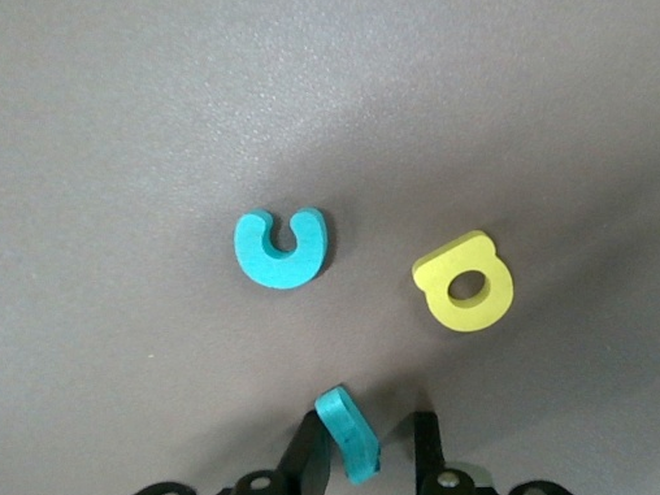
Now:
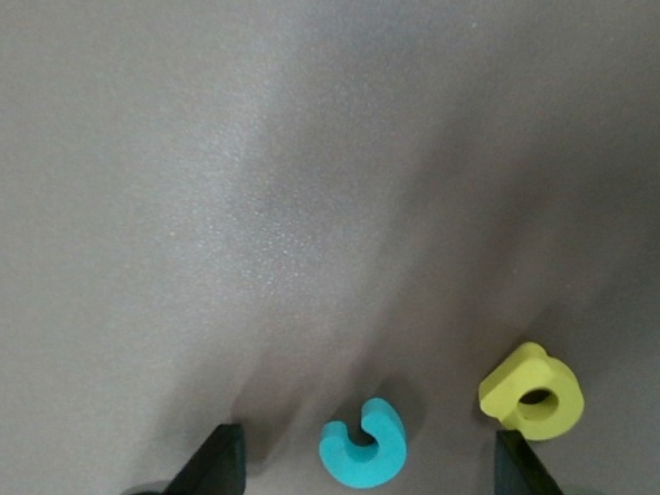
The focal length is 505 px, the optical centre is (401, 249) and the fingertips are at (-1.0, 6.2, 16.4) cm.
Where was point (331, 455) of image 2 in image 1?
[246, 235]
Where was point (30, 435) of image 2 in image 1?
out of view
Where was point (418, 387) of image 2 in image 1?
[360, 215]
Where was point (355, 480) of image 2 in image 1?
[255, 271]
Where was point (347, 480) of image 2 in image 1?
[248, 267]
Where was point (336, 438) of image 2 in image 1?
[259, 219]
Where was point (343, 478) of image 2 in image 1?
[245, 264]
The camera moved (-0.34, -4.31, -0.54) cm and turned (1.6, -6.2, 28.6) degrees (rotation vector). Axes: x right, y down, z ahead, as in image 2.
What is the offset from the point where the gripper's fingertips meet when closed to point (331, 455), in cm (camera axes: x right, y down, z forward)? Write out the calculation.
Match in image 1: (246, 235)
Lens distortion: small
With the camera's turn undone = (246, 235) rotated by (-1.6, 6.2, -28.6) degrees = (317, 310)
Disparity in y = 310 − 455 = -145 px
Pixels from centre = 310 − 249 = 61 px
Depth = (focal length × move down − pixels from centre × move ahead) ÷ disparity = (505 × (-4.31) − 61 × (-0.54)) ÷ (-145) = (-2176.55 − (-32.94)) ÷ (-145) = -2143.61 ÷ (-145) = 14.8 cm
Right of the camera = (x − centre x) × depth ÷ focal length = (331 − 401) × 14.8 ÷ 505 = -2.1 cm
Down from the camera = (y − centre y) × depth ÷ focal length = (455 − 249) × 14.8 ÷ 505 = 6.0 cm
From the fingertips = (right, down, depth) − fingertips = (-2.1, 6.0, 14.8) − (-1.0, 6.2, 16.4) = (-1.1, -0.2, -1.6) cm
Between the fingers? yes
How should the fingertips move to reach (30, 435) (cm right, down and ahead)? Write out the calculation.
Match in image 1: out of view, so can't triangulate
Depth by eye ≈ 14.9 cm
Right of the camera ≈ -11.1 cm
Down from the camera ≈ 5.6 cm
From the fingertips = (right, down, depth) − fingertips = (-11.1, 5.6, 14.9) − (-1.0, 6.2, 16.4) = (-10.1, -0.6, -1.5) cm
Between the fingers? no
